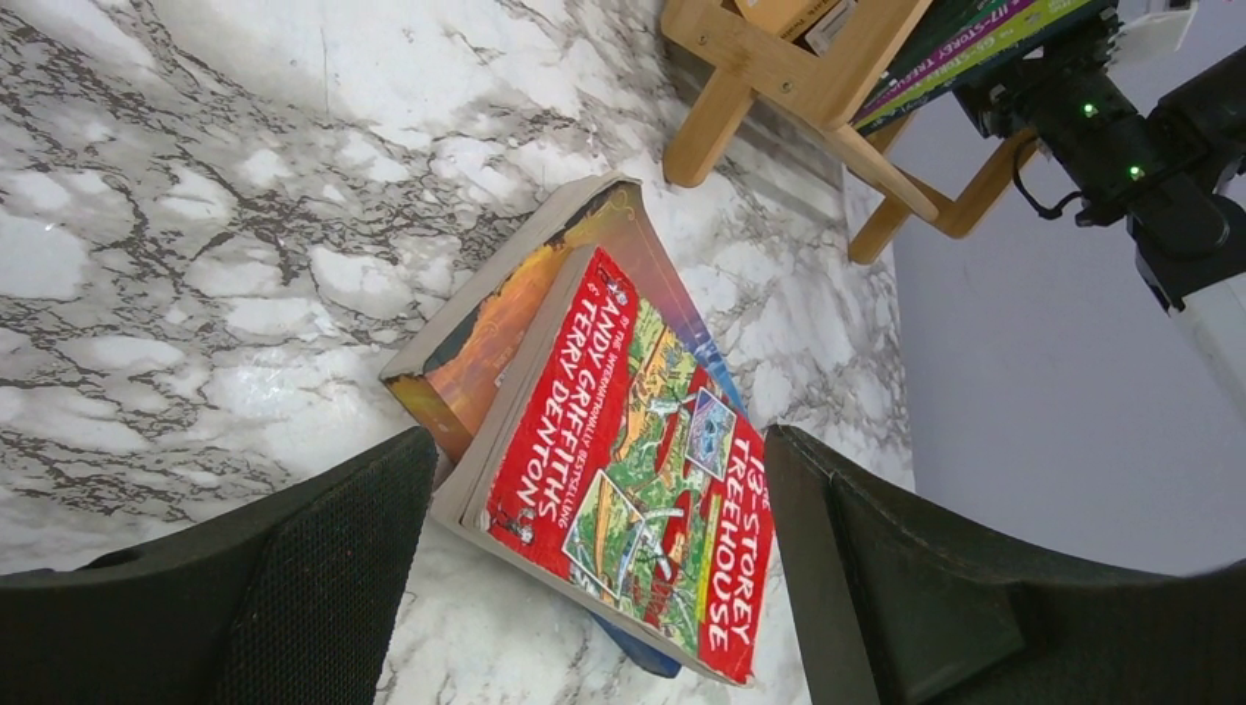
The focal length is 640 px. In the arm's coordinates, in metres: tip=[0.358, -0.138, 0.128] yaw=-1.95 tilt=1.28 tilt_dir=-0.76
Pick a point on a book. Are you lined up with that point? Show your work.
Book: at (603, 488)
Going straight down, the gripper lands at: (342, 459)
Gap right in the picture: about 0.089 m
Gap up in the picture: about -0.009 m
Picture right, in the arm's axes = (cos(yaw), sin(yaw)) = (cos(-1.95), sin(-1.95)) = (-0.370, -0.929)
Picture up, in the arm's axes = (-sin(yaw), cos(yaw)) = (0.929, -0.370)
Move = gap right * picture right + gap up * picture up = 0.089 * (-0.370, -0.929) + (-0.009) * (0.929, -0.370) = (-0.041, -0.079) m
New position = tip + move = (0.358, -0.138) + (-0.041, -0.079) = (0.317, -0.217) m
Distance to move = sqrt((-0.041)^2 + (-0.079)^2) = 0.089 m
Lined up (within 0.02 m)? 0.089 >= 0.02, so no
